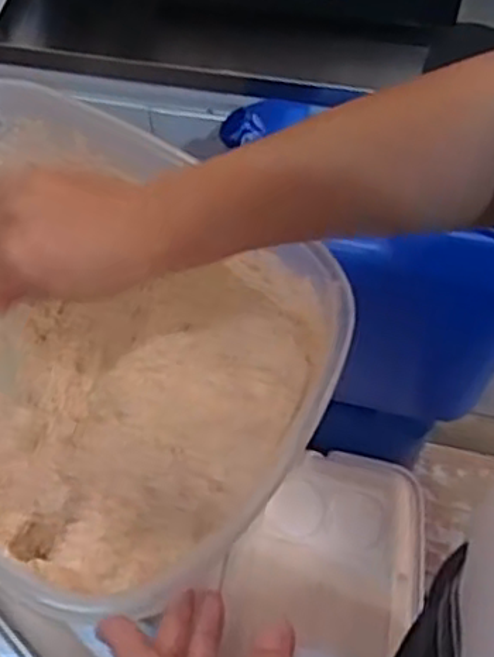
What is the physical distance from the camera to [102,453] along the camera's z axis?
0.542 meters

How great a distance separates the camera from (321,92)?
2.522ft

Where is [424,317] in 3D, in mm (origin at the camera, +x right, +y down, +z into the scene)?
(191, -17, 874)

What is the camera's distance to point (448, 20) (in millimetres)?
747

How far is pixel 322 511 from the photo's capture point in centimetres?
107.5

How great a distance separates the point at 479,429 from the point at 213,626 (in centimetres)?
109.8

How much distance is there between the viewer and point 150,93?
83.8cm

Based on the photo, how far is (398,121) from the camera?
0.381 m

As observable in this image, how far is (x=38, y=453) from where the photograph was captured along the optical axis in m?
0.543

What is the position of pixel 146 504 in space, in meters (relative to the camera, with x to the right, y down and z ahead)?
(-0.062, 0.102, 0.506)

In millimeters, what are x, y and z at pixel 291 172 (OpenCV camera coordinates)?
(23, -82, 403)

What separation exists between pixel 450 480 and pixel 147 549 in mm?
993

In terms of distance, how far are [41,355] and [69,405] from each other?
0.049 m

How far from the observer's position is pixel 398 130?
0.379 m

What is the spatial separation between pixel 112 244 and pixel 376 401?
0.627 metres

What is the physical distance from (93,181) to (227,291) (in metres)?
0.151

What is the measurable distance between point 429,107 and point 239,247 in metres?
0.127

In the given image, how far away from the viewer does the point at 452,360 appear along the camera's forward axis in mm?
918
